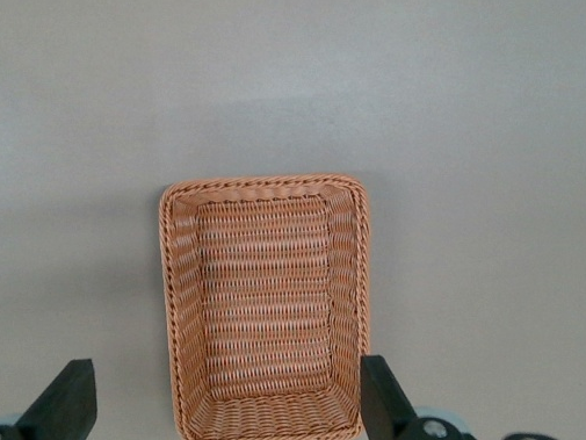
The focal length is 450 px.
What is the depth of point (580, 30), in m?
0.559
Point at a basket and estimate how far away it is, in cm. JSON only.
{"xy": [267, 254], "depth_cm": 58.0}
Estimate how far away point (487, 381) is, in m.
0.622
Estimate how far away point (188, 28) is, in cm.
55.0
